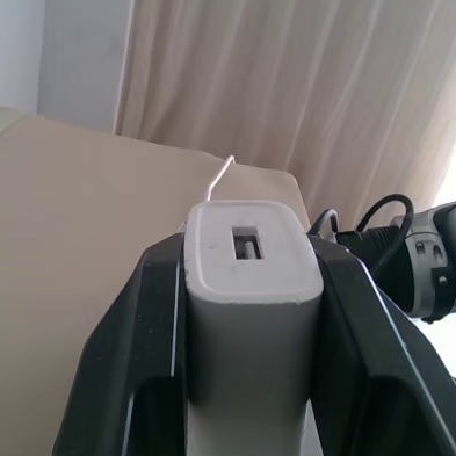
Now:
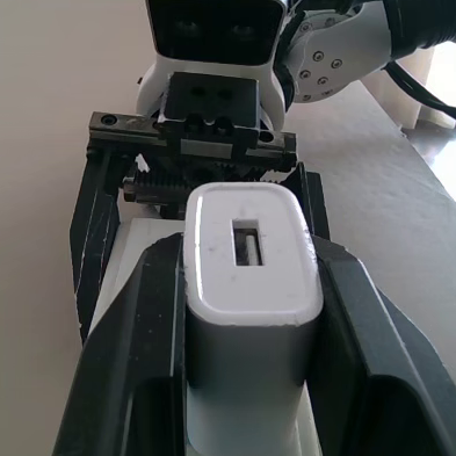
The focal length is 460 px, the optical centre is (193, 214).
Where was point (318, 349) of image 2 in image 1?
on the gripper
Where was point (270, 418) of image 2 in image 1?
on the gripper
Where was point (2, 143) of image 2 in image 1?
[15, 307]
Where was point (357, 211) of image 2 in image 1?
hidden
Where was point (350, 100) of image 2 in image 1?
hidden
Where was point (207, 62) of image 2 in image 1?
hidden
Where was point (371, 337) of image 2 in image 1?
on the gripper
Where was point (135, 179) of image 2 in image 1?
hidden
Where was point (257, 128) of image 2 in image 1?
hidden
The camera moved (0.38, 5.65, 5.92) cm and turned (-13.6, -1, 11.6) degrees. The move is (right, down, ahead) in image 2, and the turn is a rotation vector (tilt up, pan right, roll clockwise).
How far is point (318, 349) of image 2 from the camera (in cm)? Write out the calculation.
In image 1: it moves with the camera, so can't triangulate
Estimated depth ≈ 7.3 cm
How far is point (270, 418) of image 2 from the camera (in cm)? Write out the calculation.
In image 1: it moves with the camera, so can't triangulate
Estimated depth ≈ 8.3 cm
